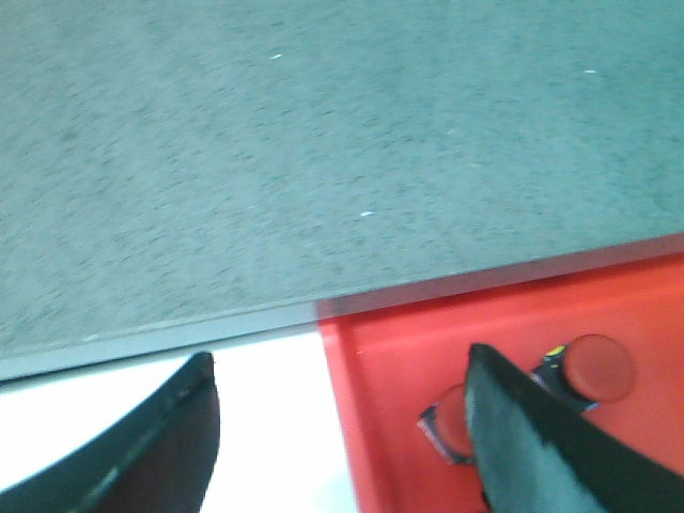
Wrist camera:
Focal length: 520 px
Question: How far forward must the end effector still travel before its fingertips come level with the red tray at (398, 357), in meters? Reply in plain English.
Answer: Only counting the approach direction, the red tray at (398, 357) is forward of the fingertip plane by 0.229 meters.

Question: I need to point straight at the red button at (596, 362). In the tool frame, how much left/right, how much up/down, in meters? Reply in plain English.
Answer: The in-plane displacement from the gripper axis to the red button at (596, 362) amounts to 0.141 meters to the right and 0.097 meters down.

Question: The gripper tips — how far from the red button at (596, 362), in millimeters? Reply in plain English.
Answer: The separation between the fingertips and the red button at (596, 362) measures 234 millimeters.

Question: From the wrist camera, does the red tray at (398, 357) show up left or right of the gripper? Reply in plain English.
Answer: The lateral correction needed for the red tray at (398, 357) is to the right.

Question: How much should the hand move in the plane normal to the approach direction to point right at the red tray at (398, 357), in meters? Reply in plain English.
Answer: In the gripper's frame, pointing the fingers straight at the red tray at (398, 357) calls for a shift of 0.038 meters to the right and 0.138 meters down.

